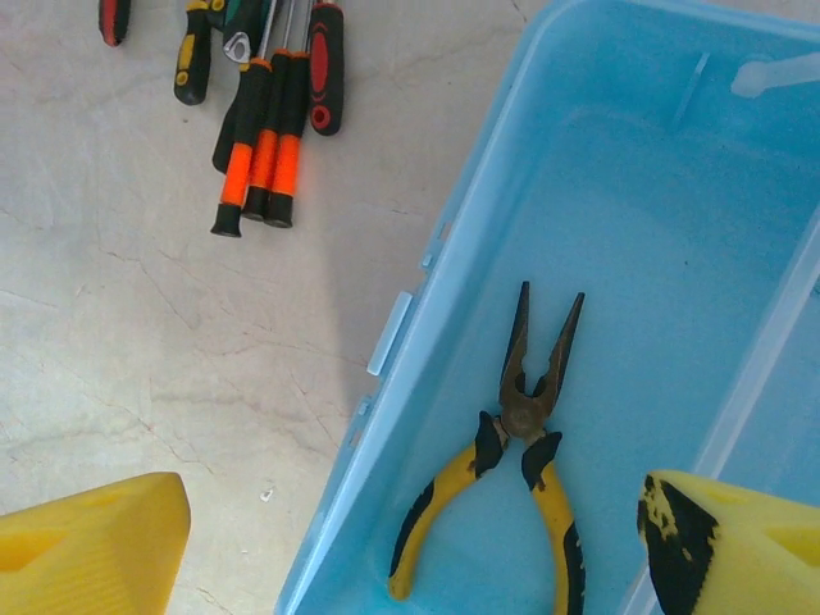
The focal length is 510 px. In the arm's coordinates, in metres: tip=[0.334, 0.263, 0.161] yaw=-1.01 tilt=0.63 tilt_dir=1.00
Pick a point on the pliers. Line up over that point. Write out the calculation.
Pliers: at (522, 417)
Going straight down, the gripper lands at: (500, 418)
Offset right in the picture: about 0.009 m
Offset up in the picture: about 0.001 m
Picture right, in the arm's axes = (cos(yaw), sin(yaw)) = (cos(-1.01), sin(-1.01)) = (0.532, -0.847)
Picture up, in the arm's axes = (-sin(yaw), cos(yaw)) = (0.847, 0.532)
Move = offset right * picture right + offset up * picture up = 0.009 * (0.532, -0.847) + 0.001 * (0.847, 0.532) = (0.006, -0.007) m
Goal = tip + move = (0.334, 0.263) + (0.006, -0.007) = (0.340, 0.256) m
Distance to move = sqrt(0.006^2 + (-0.007)^2) = 0.009 m
Lined up already (within 0.02 m)? 0.009 < 0.02, so yes
